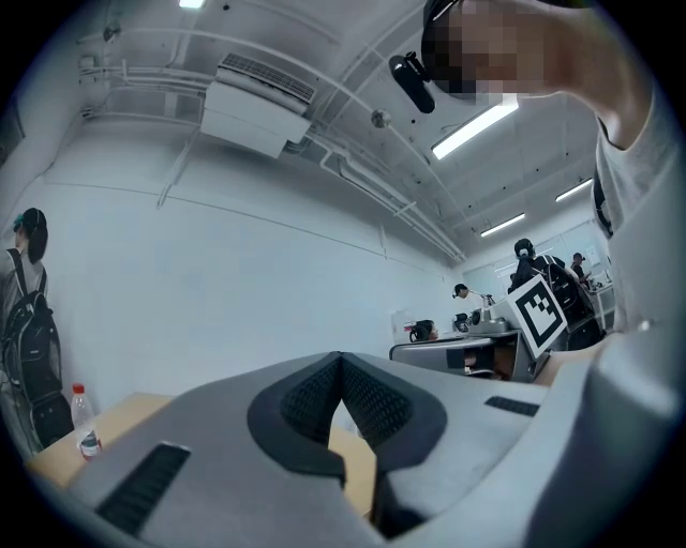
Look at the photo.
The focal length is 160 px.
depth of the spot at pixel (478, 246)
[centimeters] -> 414.9 cm
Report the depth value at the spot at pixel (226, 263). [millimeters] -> 1087 mm
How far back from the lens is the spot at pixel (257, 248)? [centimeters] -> 128.2 cm
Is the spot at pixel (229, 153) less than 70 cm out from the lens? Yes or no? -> No
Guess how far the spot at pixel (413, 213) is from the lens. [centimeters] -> 259.6 cm
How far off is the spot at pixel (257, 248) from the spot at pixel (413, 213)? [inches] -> 98.6 in
